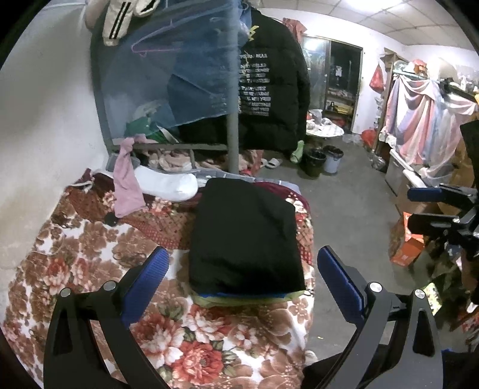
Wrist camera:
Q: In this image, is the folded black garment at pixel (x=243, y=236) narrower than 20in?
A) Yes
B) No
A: A)
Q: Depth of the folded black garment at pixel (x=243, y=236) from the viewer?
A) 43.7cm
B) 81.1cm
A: A)
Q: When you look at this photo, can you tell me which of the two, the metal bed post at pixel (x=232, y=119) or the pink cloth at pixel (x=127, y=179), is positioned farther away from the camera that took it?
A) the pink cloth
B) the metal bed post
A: A)
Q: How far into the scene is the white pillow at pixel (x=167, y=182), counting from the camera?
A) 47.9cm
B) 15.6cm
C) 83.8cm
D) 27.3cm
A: C)
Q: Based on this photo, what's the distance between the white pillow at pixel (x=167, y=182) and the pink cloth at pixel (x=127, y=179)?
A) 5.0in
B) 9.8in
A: B)
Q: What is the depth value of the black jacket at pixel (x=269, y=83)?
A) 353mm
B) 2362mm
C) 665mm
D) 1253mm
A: C)
